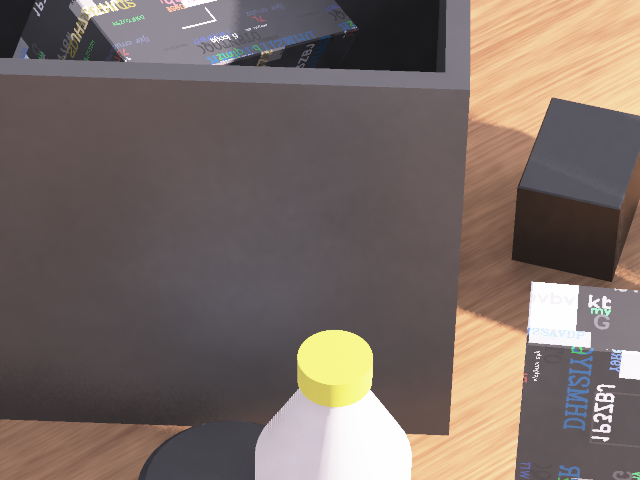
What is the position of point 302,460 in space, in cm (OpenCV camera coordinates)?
(-0.7, 8.9, 116.1)

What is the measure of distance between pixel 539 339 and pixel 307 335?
6.86 inches

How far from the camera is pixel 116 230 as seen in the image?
1289 mm

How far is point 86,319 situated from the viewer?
133.0 cm

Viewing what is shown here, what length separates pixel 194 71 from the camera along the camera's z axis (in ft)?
4.03

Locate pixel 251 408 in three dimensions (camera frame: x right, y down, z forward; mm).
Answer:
(-32, 80, 1369)

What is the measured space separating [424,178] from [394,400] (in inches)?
5.69

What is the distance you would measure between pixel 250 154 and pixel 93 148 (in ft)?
0.22

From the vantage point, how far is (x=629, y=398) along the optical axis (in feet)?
3.94

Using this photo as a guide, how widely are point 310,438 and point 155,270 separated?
0.18 metres

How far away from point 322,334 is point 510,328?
11.32 inches

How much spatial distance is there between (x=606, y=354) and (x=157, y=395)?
0.875 ft

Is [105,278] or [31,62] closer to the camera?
[31,62]

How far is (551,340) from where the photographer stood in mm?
1186

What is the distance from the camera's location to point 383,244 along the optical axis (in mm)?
1289

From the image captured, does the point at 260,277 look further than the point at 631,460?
Yes

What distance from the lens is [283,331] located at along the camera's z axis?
133.1 centimetres

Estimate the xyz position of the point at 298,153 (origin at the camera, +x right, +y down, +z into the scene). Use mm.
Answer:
(-9, -38, 1252)

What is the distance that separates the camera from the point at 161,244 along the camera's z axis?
1.29 metres

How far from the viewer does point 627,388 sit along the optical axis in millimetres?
1197
